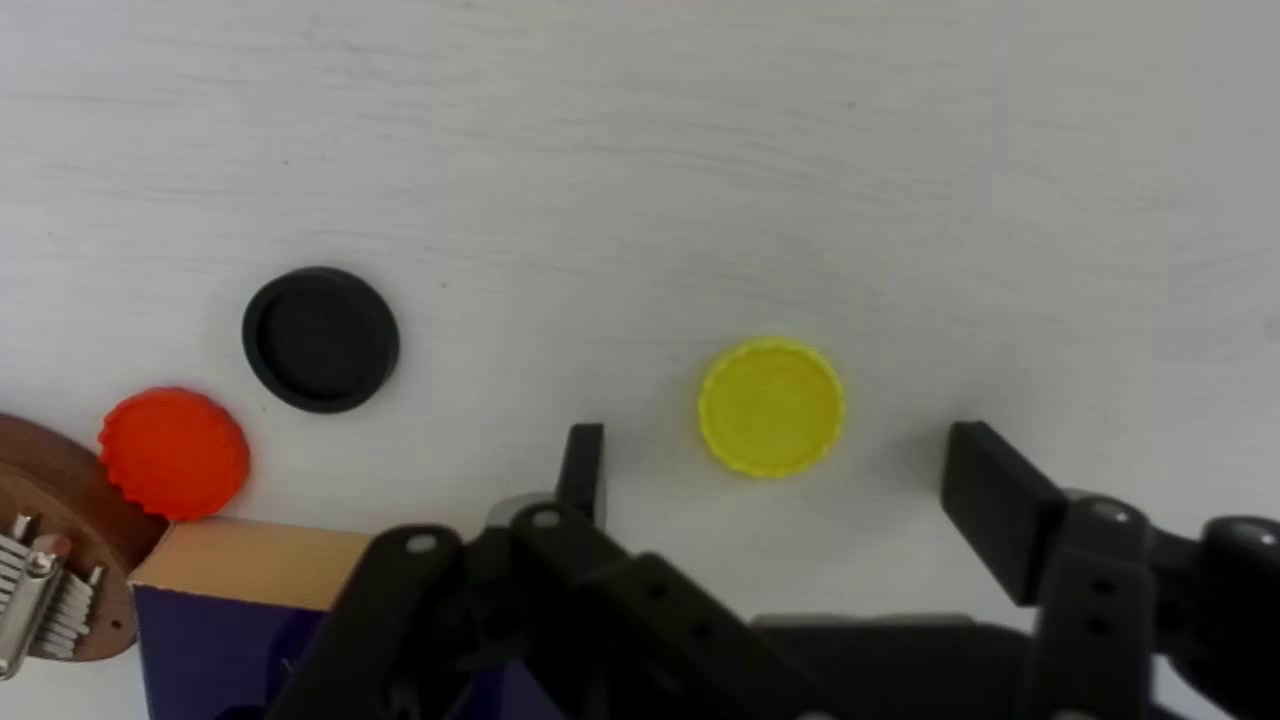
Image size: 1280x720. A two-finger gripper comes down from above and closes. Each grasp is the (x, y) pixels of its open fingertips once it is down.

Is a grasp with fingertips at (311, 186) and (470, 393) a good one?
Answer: No

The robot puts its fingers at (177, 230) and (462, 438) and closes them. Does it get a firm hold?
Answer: Yes

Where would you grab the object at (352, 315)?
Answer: [[244, 234], [401, 434]]

